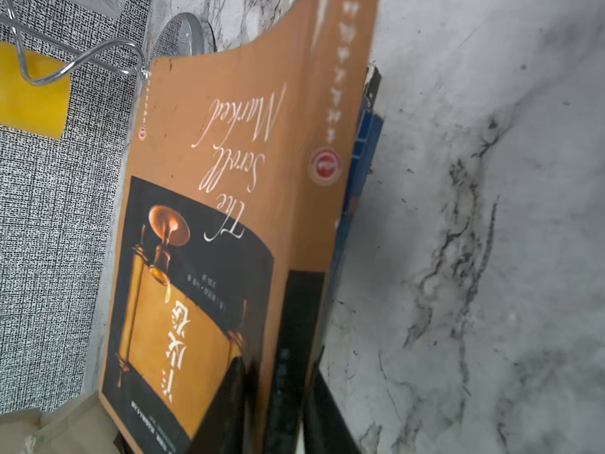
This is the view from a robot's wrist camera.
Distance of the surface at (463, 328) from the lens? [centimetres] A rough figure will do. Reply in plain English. From the lens, the surface at (463, 328) is about 12 centimetres away.
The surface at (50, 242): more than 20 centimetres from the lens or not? yep
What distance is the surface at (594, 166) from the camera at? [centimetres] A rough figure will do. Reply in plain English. Relative to the camera, the surface at (594, 166) sits at a depth of 10 centimetres.
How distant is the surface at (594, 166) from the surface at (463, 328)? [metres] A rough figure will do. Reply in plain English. The real-world distance between the surface at (463, 328) and the surface at (594, 166) is approximately 0.07 metres.
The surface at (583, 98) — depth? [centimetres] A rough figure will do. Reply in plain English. Seen from the camera, the surface at (583, 98) lies at a depth of 10 centimetres.
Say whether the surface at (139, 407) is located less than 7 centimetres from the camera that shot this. nope
